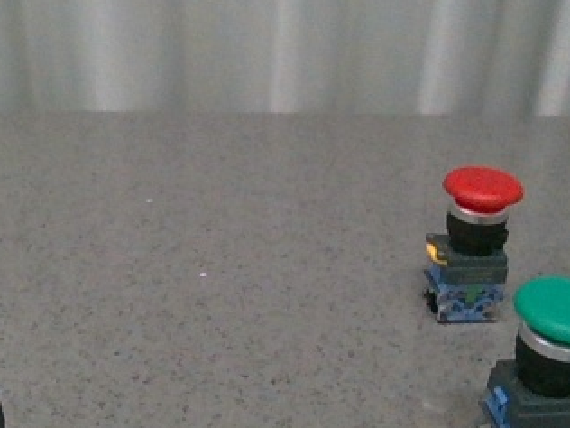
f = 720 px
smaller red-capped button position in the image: column 473, row 246
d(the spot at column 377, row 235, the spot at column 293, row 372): 0.151 m.
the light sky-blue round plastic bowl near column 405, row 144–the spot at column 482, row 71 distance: No light sky-blue round plastic bowl in view.
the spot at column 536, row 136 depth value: 0.646 m.
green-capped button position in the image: column 554, row 372
